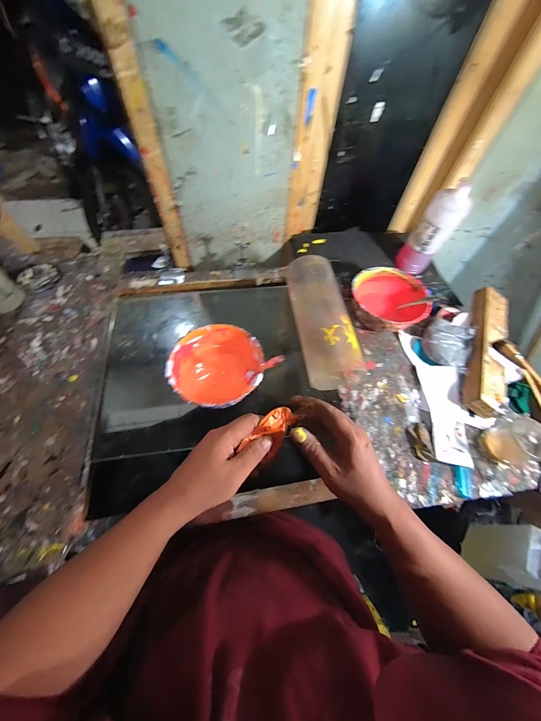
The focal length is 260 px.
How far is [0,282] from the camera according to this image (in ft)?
1.947

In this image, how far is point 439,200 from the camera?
1.984 feet

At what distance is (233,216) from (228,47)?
1.005ft

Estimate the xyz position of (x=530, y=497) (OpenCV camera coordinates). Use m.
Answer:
(0.635, 0.334, 0.648)

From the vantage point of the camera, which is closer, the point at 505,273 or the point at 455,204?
the point at 455,204

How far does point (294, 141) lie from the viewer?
23.67 inches

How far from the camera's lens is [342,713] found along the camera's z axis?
191mm

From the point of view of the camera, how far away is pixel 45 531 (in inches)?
16.77

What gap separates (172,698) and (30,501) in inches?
15.68

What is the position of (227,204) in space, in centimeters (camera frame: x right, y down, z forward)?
(-11.2, -41.0, 69.6)

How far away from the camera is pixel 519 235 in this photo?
80.9 centimetres

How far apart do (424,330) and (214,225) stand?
2.023ft

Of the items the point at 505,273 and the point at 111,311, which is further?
the point at 505,273

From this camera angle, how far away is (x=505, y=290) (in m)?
0.859

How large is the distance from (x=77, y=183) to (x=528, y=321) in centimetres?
204.5

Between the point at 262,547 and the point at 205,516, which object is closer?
the point at 262,547

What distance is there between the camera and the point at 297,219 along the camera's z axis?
76.6 centimetres

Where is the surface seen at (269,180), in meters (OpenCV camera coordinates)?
(-0.004, -0.452, 0.666)

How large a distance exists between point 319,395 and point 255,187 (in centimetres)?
54.4

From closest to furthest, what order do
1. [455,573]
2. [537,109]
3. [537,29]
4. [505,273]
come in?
1. [455,573]
2. [537,29]
3. [537,109]
4. [505,273]

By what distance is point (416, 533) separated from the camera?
309 millimetres

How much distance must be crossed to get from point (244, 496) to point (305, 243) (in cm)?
68.8

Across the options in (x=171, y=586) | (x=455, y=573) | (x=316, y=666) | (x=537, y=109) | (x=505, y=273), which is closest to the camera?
(x=316, y=666)
